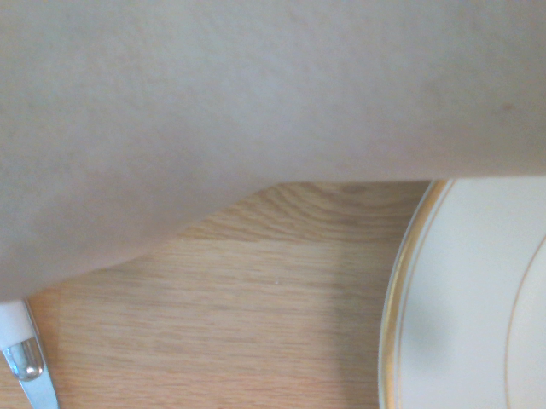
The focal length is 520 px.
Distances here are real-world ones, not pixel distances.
Distance between point (26, 381) and point (119, 269) please
About 0.053 m
Of point (493, 285) and point (285, 189), which one is farther from the camera?
Point (285, 189)
Estimate the real-world distance between point (117, 388) and point (244, 252).
About 0.071 m
Range to point (26, 381)?
About 0.197 m
How far away does point (117, 388) sit from the point where this was shot?
About 0.200 m
